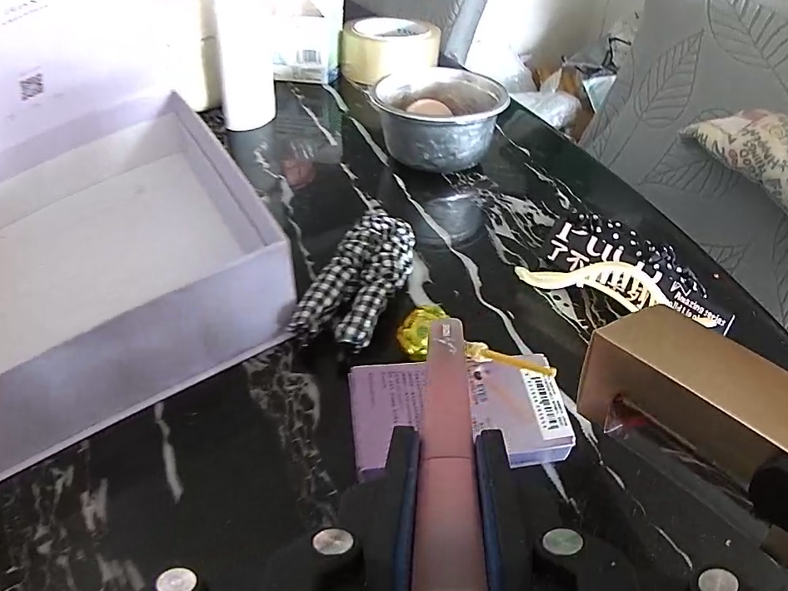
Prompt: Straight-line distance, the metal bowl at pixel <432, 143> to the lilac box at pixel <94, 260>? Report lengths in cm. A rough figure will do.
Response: around 23cm

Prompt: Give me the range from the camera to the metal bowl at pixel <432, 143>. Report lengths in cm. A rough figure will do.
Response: around 33cm

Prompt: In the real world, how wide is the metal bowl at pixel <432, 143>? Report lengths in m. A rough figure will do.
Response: around 0.08m

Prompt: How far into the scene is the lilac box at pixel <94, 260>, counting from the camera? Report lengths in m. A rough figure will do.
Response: around 0.26m

